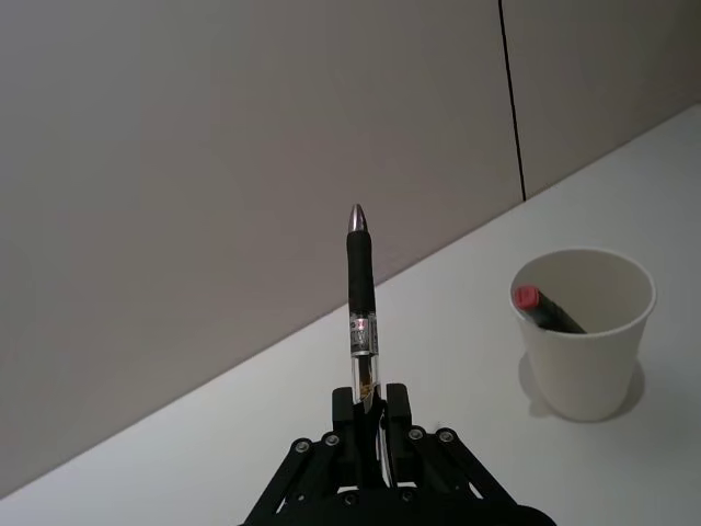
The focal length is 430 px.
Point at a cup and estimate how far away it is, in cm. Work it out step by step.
Position in the image: (605, 289)
Endpoints: (548, 403), (597, 249)
Size in pixels = sqrt((597 - 548)^2 + (403 - 249)^2) = 162 px
Physical size ≈ 12.1 cm
Depth = focal length * physical size / size in pixels = 430 * 12.1 / 162 = 32.1 cm
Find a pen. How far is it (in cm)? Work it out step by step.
Position in the image: (531, 301)
Endpoints: (538, 325), (556, 304)
Size in pixels = sqrt((556 - 538)^2 + (325 - 304)^2) = 28 px
Physical size ≈ 1.6 cm
Depth = focal length * physical size / size in pixels = 430 * 1.6 / 28 = 24.6 cm
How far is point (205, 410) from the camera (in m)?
0.449
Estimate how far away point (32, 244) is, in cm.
36.2
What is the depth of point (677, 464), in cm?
28.1
